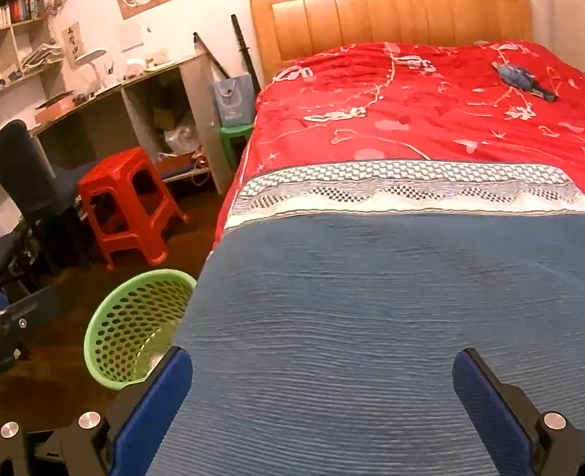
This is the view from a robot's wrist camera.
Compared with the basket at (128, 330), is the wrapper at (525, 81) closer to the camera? no
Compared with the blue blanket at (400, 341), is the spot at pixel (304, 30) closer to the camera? no
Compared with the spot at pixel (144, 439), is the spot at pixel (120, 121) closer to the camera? no
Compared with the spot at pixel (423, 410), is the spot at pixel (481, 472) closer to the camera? yes
